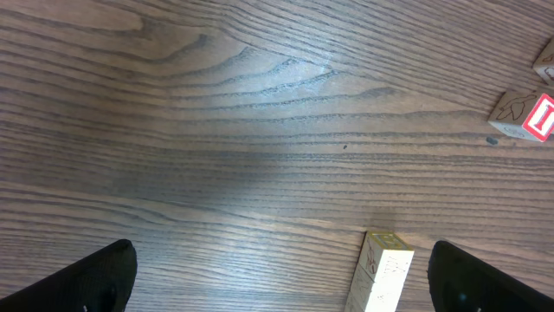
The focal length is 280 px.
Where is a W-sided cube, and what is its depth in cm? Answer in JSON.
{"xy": [522, 116], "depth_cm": 22.0}
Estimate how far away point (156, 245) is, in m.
0.21
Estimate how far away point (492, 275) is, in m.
0.07
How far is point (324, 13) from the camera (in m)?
0.20
